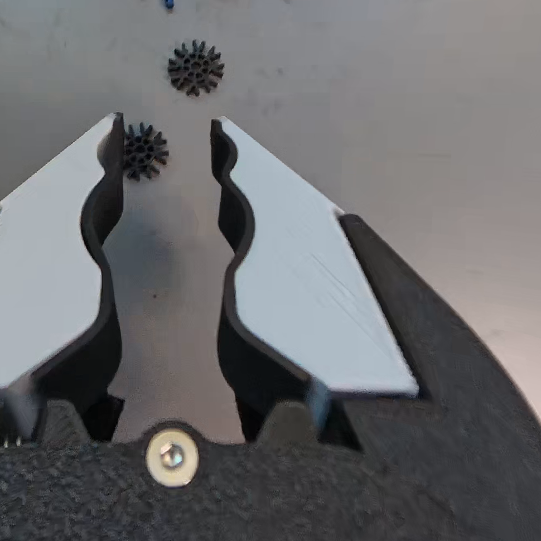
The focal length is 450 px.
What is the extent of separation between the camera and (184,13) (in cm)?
16.7

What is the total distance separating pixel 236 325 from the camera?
7.6cm

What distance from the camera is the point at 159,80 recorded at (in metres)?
0.167

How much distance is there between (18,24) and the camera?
0.153m

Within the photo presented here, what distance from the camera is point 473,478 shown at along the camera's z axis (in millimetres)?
67

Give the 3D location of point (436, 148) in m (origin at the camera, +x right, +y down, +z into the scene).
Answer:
(0.063, -0.051, 0.191)

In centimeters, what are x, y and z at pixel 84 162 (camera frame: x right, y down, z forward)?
(-4.6, -2.6, 10.1)

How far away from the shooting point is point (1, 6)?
0.496ft

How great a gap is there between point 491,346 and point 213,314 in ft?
0.338

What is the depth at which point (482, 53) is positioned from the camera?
19.2cm

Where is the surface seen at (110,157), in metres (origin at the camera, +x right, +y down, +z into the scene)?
(-0.042, -0.029, 0.109)

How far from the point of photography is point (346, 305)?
8.3 cm

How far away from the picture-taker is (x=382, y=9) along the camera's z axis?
18.3cm

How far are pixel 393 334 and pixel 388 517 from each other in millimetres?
28
